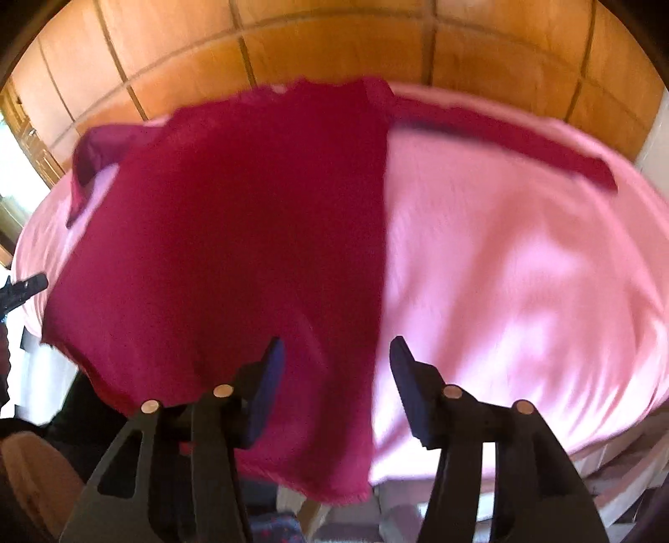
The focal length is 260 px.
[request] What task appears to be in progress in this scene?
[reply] It appears that a garment is being laid out or folded with grippers.
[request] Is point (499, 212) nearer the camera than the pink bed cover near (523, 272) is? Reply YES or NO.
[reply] NO
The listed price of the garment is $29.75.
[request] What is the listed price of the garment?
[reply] The listed price of the garment is $29.75.
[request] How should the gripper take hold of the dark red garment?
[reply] It should pinch the fabric gently at an edge and lift slowly to avoid stretching or bunching it.
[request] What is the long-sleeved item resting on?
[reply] It is resting on a surface covered with light pink fabric.
